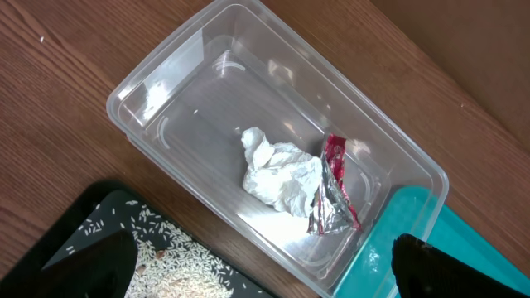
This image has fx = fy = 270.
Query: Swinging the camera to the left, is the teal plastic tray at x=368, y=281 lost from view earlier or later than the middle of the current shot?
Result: earlier
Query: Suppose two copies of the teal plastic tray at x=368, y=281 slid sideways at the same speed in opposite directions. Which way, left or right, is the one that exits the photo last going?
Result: left
